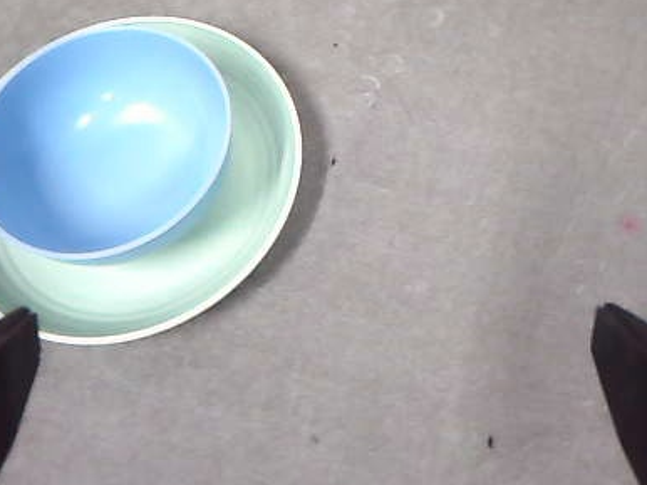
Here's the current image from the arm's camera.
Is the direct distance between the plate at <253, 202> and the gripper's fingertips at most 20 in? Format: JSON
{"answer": true}

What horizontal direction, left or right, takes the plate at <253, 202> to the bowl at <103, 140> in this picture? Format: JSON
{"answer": "left"}

